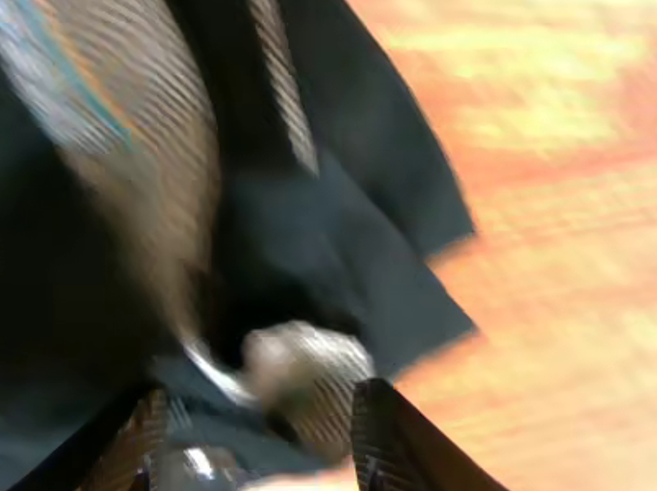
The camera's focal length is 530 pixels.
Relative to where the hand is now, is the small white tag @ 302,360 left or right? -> Right
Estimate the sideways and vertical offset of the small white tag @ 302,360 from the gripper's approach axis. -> 12 millimeters to the right; 28 millimeters down
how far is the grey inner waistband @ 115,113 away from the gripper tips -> Around 71 millimeters
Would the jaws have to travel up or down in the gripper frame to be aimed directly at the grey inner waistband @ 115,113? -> Up
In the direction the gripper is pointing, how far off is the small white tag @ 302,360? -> Around 45 millimeters
